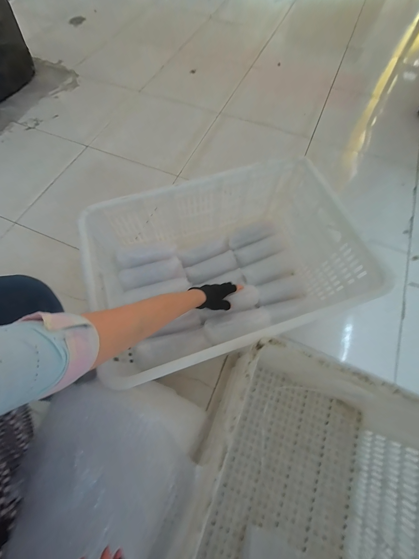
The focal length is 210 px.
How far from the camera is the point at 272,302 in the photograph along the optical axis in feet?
2.199

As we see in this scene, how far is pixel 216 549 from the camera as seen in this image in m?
0.508

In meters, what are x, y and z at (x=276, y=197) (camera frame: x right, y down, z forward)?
(0.218, -0.265, 0.693)

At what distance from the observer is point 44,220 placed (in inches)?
36.05

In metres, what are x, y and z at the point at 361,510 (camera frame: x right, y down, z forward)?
(0.365, 0.556, 0.516)

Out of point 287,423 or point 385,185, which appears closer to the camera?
point 287,423

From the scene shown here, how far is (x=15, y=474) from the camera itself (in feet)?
1.130

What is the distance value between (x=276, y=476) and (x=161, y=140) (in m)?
1.384

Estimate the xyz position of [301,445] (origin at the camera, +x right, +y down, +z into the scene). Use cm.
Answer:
(25.3, 45.6, 58.8)

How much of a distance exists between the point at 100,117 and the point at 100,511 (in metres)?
1.431

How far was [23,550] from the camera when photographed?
1.043 ft

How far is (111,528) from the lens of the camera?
324 millimetres

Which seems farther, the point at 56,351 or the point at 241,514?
the point at 241,514

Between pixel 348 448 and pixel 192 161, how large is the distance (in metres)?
1.180

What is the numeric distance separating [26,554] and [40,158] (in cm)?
126.5

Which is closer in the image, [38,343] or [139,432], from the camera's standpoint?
[38,343]

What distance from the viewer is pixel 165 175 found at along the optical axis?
976 millimetres

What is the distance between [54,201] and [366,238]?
4.311 ft

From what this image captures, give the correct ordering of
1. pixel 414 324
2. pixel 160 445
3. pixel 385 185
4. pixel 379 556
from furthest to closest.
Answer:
pixel 385 185 > pixel 414 324 > pixel 379 556 > pixel 160 445

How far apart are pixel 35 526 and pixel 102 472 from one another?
0.122 metres

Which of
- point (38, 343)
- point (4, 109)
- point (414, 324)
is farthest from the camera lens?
point (4, 109)

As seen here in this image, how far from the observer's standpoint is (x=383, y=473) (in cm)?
49.5

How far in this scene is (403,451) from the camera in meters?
0.471
